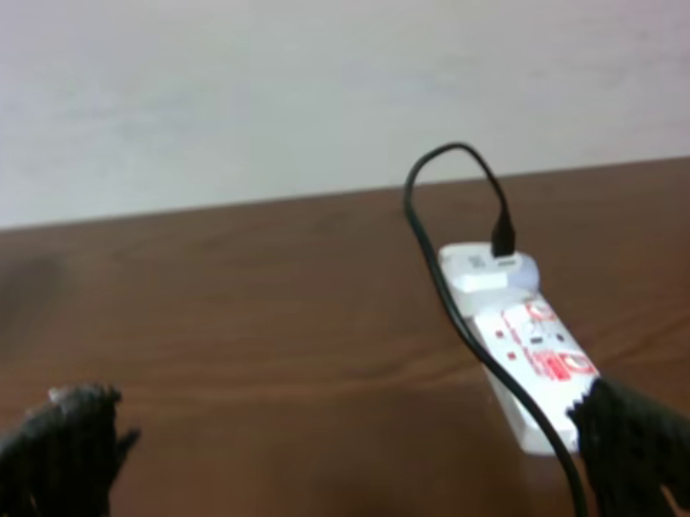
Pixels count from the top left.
Input: At what distance from the camera does the surface at column 613, row 389 appear?
(A) 8.7 cm
(B) 6.2 cm
Output: (A) 8.7 cm
Input: At what distance from the camera does the surface at column 117, row 237 appear?
(A) 57.8 cm
(B) 99.4 cm
Output: (A) 57.8 cm
Input: At what distance from the camera does the surface at column 288, row 132 appear?
(A) 121.9 cm
(B) 538.9 cm
(C) 256.3 cm
(D) 58.0 cm
Output: (D) 58.0 cm
